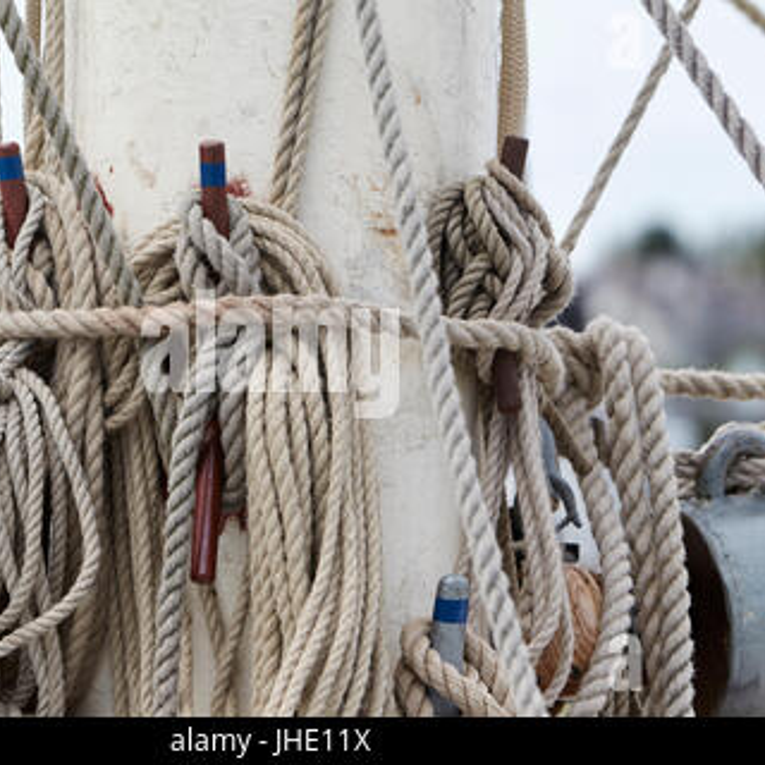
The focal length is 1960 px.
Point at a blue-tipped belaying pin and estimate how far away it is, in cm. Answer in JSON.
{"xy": [450, 632], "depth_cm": 171.4}
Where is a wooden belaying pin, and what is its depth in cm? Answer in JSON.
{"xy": [211, 433], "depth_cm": 171.8}
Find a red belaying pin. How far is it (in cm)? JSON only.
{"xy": [13, 190], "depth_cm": 180.1}
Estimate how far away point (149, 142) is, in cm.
179.7
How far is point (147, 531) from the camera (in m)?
1.753
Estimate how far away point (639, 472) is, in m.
1.890
